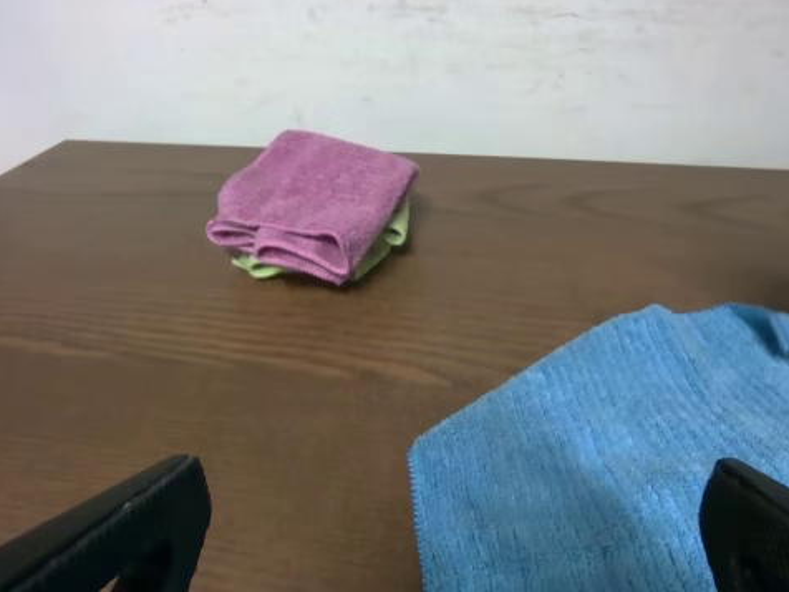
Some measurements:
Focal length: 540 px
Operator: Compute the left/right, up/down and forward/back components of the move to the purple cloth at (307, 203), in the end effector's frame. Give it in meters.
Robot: 0.106 m left / 0.042 m down / 0.316 m forward.
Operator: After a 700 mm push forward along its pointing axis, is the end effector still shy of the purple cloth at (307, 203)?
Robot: No.
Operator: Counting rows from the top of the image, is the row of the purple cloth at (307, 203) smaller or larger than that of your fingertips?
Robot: Smaller.
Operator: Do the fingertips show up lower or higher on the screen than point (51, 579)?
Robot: Higher.
